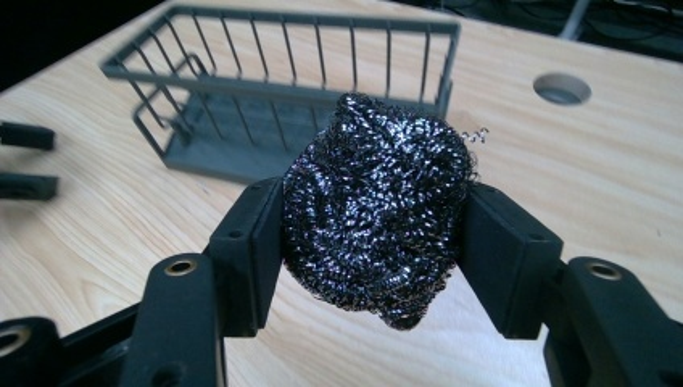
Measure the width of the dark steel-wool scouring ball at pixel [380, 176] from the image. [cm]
About 5 cm
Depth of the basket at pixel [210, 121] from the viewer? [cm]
About 30 cm
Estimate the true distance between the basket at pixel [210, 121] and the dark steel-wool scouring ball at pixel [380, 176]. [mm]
About 255 mm
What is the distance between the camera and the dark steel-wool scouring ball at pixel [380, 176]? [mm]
About 89 mm
